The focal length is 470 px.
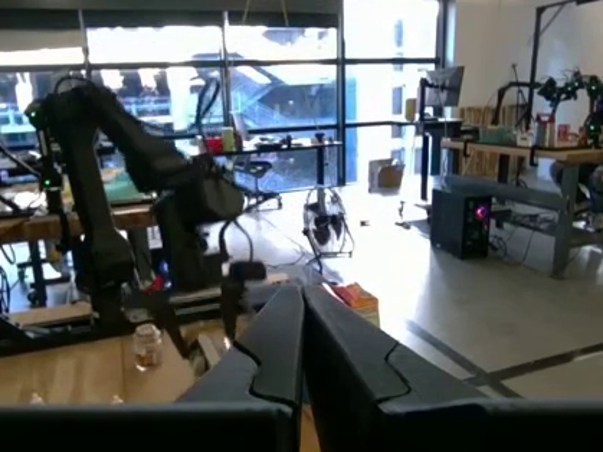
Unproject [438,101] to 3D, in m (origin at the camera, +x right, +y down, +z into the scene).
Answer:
(1.109, -1.019, 3.941)

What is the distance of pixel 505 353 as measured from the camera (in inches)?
90.64

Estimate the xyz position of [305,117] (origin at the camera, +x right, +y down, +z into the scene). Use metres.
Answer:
(0.031, -1.030, 4.487)

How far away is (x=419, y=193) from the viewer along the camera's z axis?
487.5 cm

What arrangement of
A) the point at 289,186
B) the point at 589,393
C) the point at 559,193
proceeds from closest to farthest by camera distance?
the point at 589,393, the point at 559,193, the point at 289,186

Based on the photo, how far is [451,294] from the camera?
2.995m

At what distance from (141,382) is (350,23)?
446.0 cm

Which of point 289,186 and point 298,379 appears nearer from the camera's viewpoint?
point 298,379

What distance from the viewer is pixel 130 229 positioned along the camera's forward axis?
1641 mm

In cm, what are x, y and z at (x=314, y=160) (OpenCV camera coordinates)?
(11.7, -64.8, 469.2)

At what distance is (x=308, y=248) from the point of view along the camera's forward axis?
3713 mm

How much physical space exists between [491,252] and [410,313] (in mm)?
1284

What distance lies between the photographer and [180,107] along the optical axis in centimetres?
405.0

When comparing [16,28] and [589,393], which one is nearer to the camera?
[589,393]

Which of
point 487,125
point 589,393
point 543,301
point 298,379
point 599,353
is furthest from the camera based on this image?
point 487,125

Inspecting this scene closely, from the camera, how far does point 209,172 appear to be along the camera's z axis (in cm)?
57.1

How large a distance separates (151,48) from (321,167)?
1.898 m

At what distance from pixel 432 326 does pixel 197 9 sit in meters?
3.144

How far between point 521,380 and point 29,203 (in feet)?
7.148

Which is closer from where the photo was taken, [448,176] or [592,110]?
[592,110]

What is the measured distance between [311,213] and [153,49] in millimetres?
1911

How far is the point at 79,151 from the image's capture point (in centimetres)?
72.8

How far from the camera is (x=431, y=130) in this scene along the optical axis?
3931 millimetres
